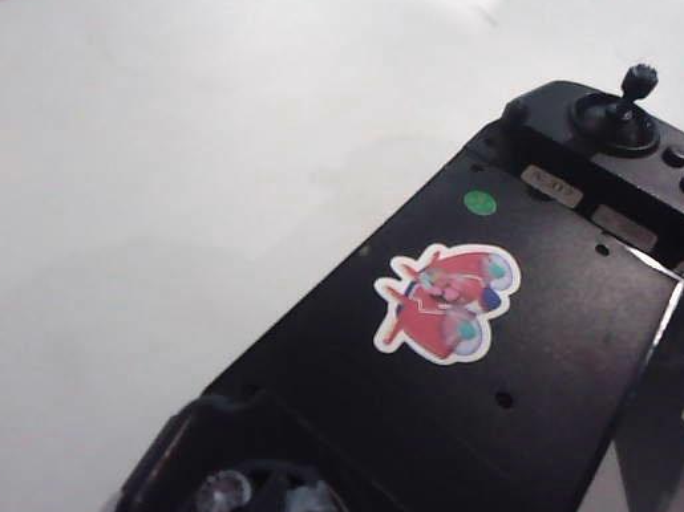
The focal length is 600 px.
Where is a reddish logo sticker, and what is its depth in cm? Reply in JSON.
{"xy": [444, 299], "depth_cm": 16.5}
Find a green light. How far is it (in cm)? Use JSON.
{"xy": [480, 200], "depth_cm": 19.1}
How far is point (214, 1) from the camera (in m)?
0.252
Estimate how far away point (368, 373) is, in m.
0.146
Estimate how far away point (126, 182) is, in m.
0.193
